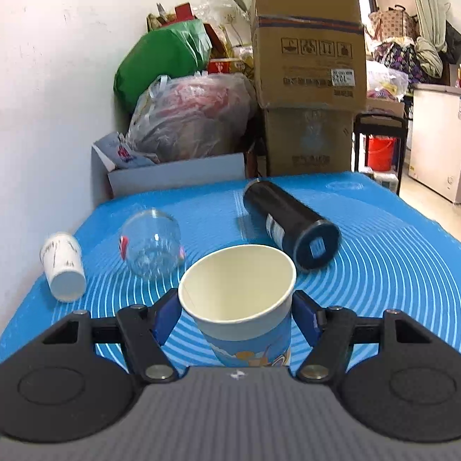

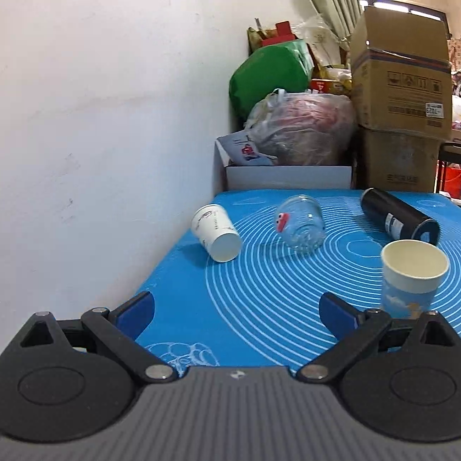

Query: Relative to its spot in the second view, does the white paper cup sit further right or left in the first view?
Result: Left.
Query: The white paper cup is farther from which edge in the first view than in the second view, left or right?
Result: Right.
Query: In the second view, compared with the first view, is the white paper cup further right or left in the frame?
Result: Right.
